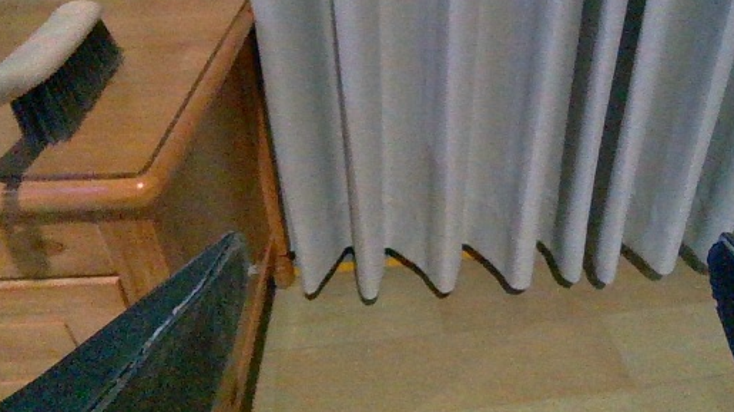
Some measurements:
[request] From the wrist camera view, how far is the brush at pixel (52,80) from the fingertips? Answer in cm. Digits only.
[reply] 43.5
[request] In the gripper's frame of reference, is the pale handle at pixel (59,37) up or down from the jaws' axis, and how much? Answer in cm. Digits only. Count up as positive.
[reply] -8.5
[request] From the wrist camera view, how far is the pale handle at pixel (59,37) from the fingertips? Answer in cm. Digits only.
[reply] 44.1
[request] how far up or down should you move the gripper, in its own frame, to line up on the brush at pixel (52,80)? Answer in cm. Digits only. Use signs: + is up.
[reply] -11.1
